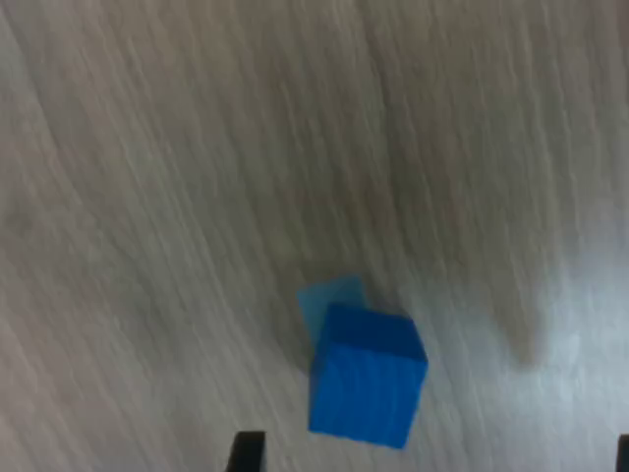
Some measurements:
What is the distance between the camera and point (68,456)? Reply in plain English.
Looking through the camera, point (68,456) is about 7.3 in away.
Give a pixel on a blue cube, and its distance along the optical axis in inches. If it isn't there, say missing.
(367,376), 5.9 in
